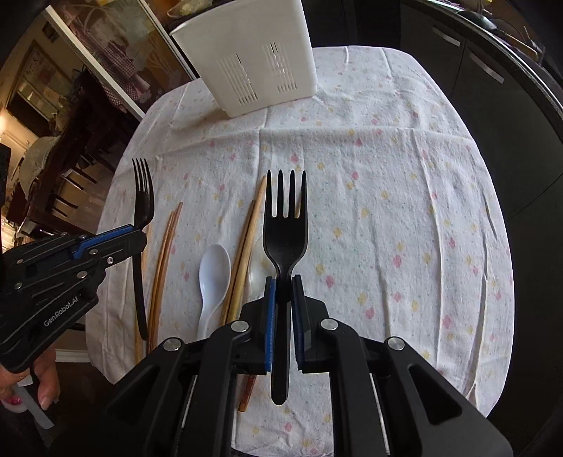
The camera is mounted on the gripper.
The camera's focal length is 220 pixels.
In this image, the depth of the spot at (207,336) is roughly 7 inches.
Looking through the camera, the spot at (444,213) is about 6 inches away.
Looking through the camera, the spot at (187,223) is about 9 inches away.
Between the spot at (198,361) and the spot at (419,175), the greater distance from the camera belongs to the spot at (419,175).
